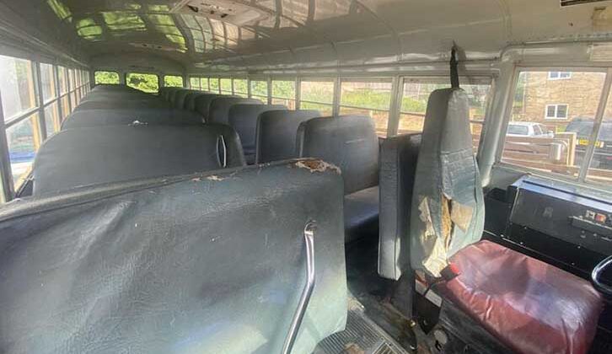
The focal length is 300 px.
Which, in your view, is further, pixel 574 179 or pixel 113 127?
pixel 574 179

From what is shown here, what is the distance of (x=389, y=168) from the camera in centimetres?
144

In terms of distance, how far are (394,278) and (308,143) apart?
113 centimetres

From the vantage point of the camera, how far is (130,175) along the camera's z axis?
4.83 feet

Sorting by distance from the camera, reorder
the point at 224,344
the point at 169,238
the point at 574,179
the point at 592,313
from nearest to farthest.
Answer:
1. the point at 169,238
2. the point at 224,344
3. the point at 592,313
4. the point at 574,179

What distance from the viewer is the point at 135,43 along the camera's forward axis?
7.91 metres

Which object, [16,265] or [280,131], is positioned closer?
[16,265]

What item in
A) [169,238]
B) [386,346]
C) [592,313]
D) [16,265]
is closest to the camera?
[16,265]

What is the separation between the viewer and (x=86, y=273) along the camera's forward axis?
419mm

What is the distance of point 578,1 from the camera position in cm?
164

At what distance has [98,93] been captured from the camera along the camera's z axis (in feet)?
12.0

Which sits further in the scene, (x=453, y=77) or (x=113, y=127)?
(x=453, y=77)

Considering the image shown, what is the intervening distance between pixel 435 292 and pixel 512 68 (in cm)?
176

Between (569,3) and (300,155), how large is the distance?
5.88 feet

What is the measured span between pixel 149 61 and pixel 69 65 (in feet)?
19.8

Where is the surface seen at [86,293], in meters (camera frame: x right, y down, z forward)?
(-0.30, 0.16, 0.42)

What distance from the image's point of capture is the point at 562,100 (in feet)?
6.63

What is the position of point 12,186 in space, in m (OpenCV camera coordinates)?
(-1.91, 0.06, 1.98)

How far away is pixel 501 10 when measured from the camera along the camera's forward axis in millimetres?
2002

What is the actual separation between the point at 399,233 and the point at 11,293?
1367 millimetres

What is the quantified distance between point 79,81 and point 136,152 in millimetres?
8735

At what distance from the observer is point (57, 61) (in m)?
4.41

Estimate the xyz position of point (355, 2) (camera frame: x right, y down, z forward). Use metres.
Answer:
(0.42, -1.48, 2.59)
